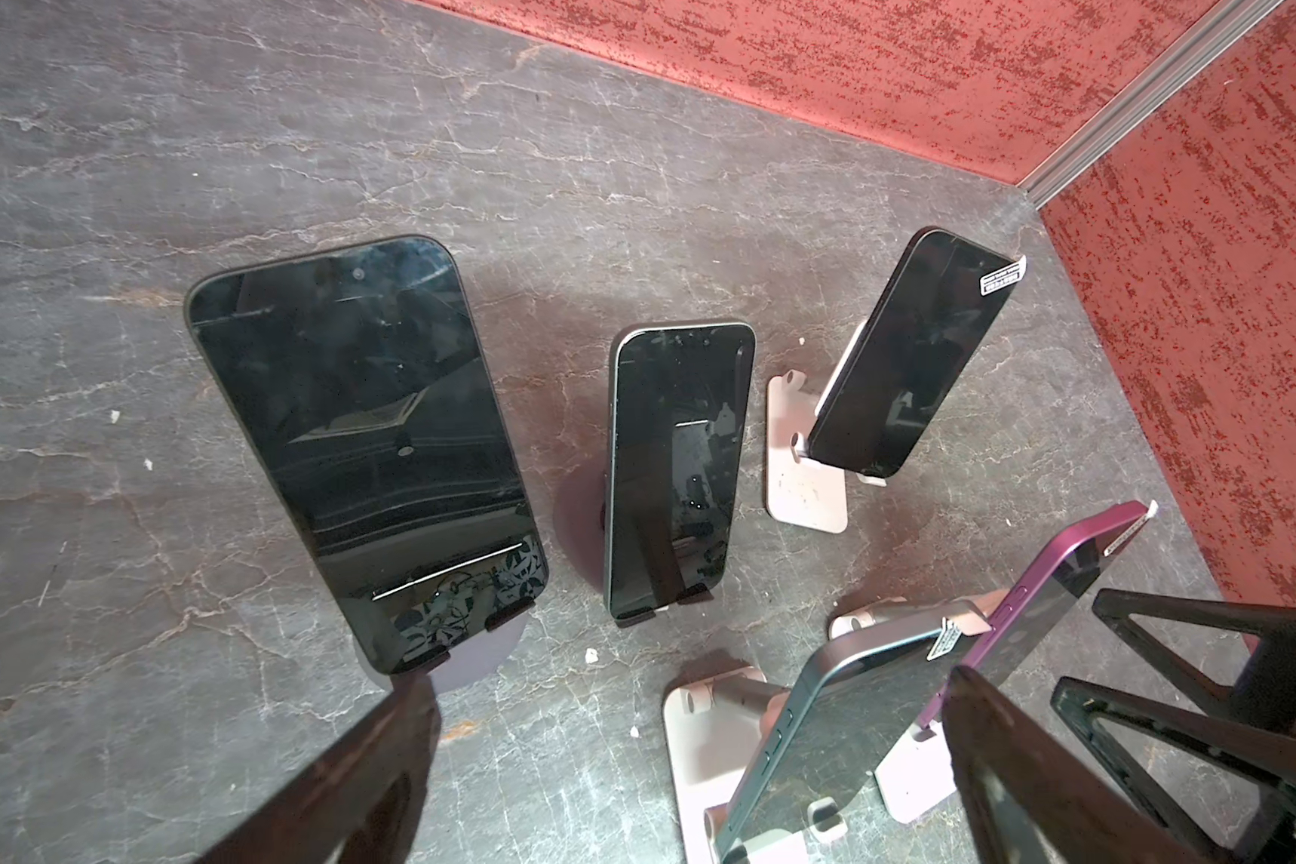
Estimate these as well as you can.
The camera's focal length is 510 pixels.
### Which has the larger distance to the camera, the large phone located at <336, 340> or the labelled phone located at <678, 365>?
The labelled phone, by depth.

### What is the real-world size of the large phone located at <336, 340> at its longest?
I'd put the large phone located at <336, 340> at 14.7 centimetres.

